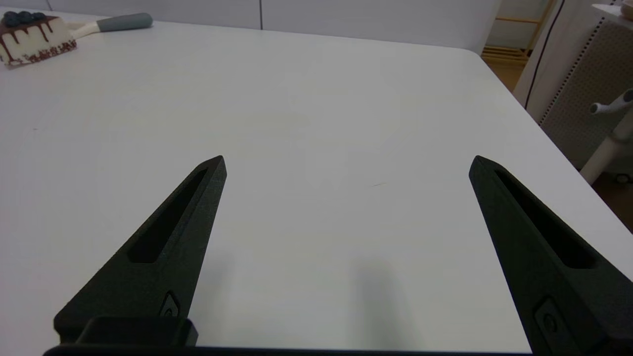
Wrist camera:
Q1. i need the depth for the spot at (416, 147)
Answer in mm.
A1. about 329 mm

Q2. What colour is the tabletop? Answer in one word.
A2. White

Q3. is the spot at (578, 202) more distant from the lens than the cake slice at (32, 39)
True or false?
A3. false

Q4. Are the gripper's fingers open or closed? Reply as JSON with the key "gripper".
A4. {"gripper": "open"}

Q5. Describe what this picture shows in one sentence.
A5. A robot gripper's two dark fingers are over a mostly bare white table, with a slice of cake and a grey-handled utensil near the far left corner.

